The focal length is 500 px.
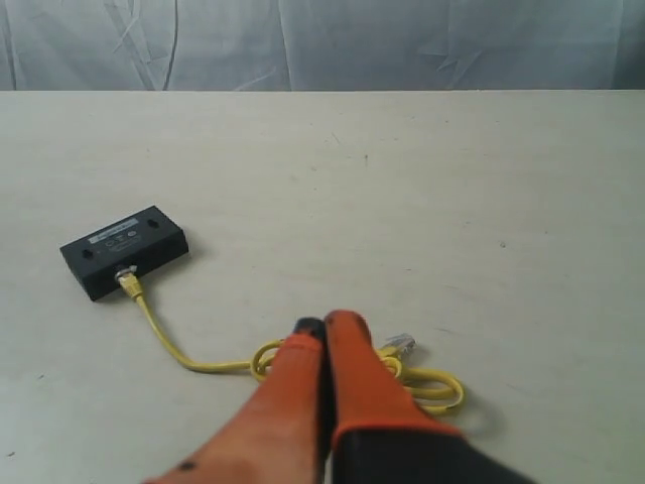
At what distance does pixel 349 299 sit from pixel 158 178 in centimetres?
27.1

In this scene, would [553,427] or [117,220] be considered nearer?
[553,427]

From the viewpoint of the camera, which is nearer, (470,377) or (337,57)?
(470,377)

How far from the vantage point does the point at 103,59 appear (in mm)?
864

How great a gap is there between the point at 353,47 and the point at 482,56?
0.19 metres

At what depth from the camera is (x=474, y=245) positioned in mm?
402

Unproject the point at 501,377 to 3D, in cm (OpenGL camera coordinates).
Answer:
(10.9, -9.5, -30.2)

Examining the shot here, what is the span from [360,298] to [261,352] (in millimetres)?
86

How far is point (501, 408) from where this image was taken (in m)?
0.29

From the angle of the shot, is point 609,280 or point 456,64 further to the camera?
point 456,64

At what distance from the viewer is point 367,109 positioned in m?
0.63

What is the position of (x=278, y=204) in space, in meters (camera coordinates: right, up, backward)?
(-0.040, 0.016, -0.471)

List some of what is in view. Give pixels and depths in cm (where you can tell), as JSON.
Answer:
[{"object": "box", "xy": [125, 251], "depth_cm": 39.0}, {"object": "cable", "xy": [166, 342]}]

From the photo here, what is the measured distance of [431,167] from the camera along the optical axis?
0.50 metres

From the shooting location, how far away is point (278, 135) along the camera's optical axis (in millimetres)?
587

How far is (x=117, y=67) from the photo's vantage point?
2.843 ft

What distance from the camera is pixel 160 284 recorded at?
39.3 cm

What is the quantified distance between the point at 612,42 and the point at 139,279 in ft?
2.18
